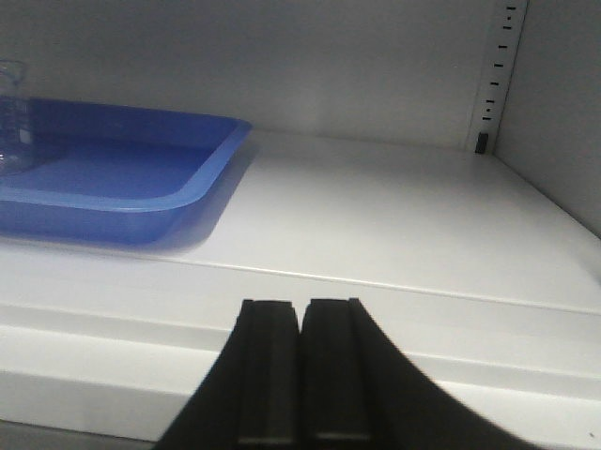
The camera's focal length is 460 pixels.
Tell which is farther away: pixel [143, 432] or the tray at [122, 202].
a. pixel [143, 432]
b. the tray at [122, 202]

b.

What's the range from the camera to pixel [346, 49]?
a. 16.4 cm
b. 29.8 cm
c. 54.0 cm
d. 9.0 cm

c.

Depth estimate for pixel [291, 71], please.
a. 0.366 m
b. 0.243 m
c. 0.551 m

c.

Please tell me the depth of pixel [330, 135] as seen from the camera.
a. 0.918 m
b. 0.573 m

b.

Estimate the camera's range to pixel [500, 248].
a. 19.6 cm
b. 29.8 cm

b.

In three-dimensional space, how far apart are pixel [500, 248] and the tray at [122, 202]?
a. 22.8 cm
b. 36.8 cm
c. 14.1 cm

a.

